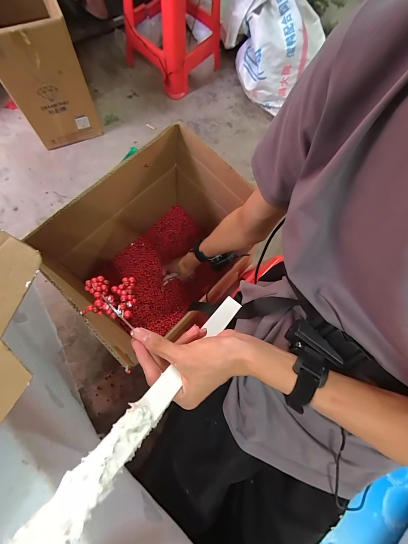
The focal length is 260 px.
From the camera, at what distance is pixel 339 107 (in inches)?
7.75

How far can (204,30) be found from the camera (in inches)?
50.71

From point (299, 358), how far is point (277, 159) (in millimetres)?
226

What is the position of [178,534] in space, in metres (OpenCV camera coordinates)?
(-0.037, 0.371, 0.367)

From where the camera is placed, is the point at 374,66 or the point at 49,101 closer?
the point at 374,66

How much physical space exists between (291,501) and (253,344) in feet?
1.052

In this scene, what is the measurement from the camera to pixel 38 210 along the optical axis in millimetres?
1065

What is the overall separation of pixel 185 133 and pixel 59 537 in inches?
24.42

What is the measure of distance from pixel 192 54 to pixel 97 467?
1503 mm

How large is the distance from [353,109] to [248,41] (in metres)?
1.403

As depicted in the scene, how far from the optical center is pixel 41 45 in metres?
0.797

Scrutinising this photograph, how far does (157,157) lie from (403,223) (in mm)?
534

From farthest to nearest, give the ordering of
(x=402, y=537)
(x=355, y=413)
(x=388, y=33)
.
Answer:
(x=402, y=537)
(x=355, y=413)
(x=388, y=33)

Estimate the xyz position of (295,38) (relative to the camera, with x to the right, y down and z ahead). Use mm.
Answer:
(392, -1000, 1107)

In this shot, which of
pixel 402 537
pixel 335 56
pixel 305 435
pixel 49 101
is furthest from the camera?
pixel 49 101

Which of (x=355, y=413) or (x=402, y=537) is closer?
(x=355, y=413)

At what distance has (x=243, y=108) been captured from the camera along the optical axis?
1284mm

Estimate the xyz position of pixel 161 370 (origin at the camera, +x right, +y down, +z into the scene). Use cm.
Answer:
(-4.8, 11.1, 29.2)

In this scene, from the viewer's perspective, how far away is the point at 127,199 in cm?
64.8

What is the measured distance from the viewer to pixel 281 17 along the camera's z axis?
1.102 metres

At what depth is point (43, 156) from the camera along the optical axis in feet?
3.818

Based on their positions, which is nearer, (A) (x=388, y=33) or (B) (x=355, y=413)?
(A) (x=388, y=33)

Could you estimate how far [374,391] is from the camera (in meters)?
0.285
